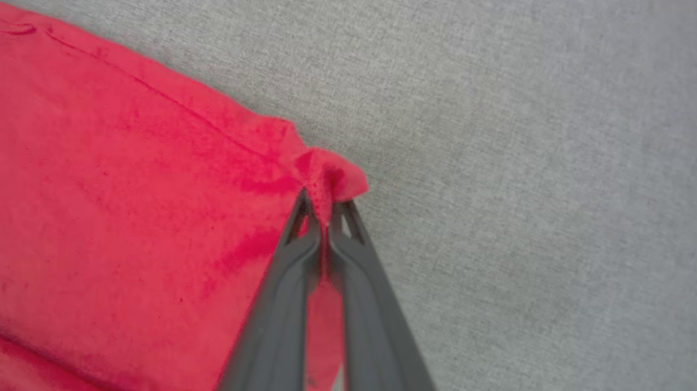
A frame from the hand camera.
Point 201,152 is at a depth of 15.4 centimetres.
The segment joining point 418,41 and point 201,152 has a length of 12.3 centimetres.
The Euclidean distance from point 527,317 to point 193,336 measures 16.5 centimetres.
The range from the camera to point 193,336 is 15.5 centimetres.
Seen from the camera, point 380,123 lies at a depth of 16.2 centimetres.
Point 509,132 and point 540,313 sit about 9.2 centimetres from each other.
The depth of point 509,132 is 17.0 centimetres.
